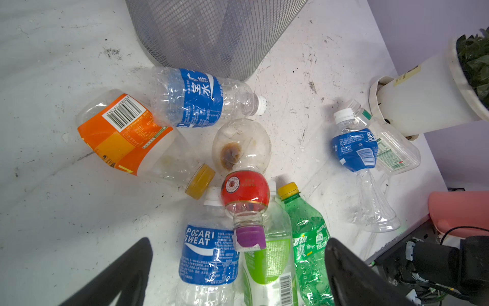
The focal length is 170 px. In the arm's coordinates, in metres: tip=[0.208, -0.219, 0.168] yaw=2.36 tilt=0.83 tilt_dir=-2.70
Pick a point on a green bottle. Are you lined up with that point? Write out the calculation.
Green bottle: pixel (309, 231)
Spot straight below the gripper: (207, 230)
Offset right in the picture ≈ 0.138 m
Offset up in the picture ≈ -0.008 m
Picture right, in the arm's axes = (cos(yaw), sin(yaw)) = (cos(2.36), sin(2.36)) = (-0.710, 0.704)
Picture up, in the arm's axes = (-sin(yaw), cos(yaw)) = (-0.704, -0.710)
Move = offset right × picture right + offset up × picture up = 0.138 × (-0.710, 0.704) + (-0.008) × (-0.704, -0.710) = (-0.092, 0.103) m
Goal = tip + move = (0.208, -0.219) + (-0.092, 0.103) = (0.116, -0.116) m
Length of the move = √((-0.092)² + 0.103²) = 0.138 m
Lined up (within 0.02 m)? 0.138 ≥ 0.02, so no
